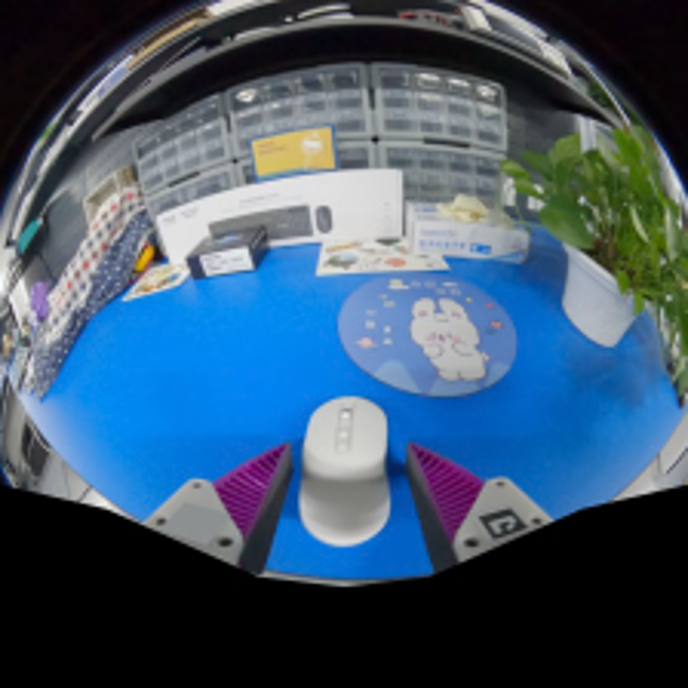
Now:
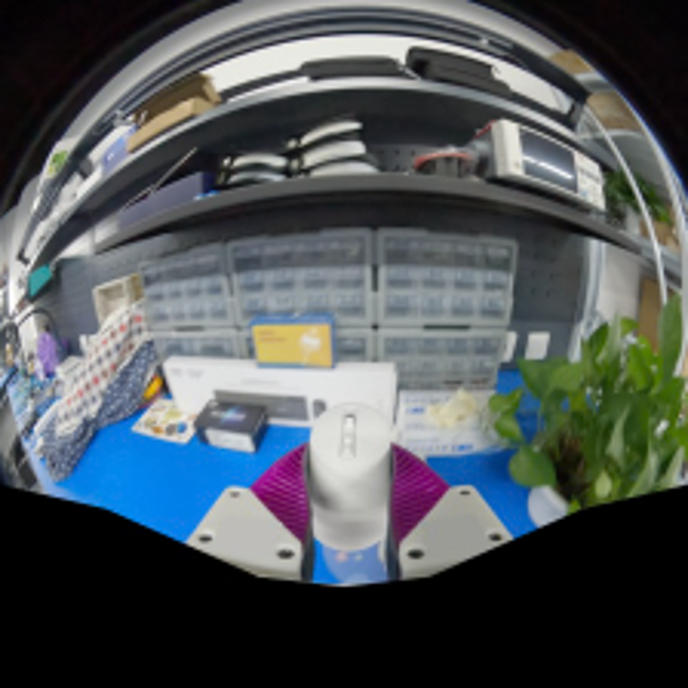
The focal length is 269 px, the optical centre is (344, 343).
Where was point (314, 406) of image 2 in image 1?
[318, 215]
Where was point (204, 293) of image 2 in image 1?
[200, 139]
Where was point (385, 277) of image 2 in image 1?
[382, 97]
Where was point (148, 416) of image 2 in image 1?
[140, 283]
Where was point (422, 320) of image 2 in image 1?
[422, 134]
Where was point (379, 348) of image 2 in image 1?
[381, 159]
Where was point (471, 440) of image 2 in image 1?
[489, 240]
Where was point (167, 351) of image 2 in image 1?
[160, 209]
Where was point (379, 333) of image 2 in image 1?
[380, 145]
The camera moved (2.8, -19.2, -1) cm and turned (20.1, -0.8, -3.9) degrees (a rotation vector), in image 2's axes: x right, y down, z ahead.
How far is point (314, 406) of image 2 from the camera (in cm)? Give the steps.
In image 1: (318, 215)
Lens distortion: too large to triangulate
Estimated depth ≈ 52.2 cm
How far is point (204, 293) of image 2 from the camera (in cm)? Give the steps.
In image 1: (200, 139)
Lens distortion: too large to triangulate
Estimated depth ≈ 52.6 cm
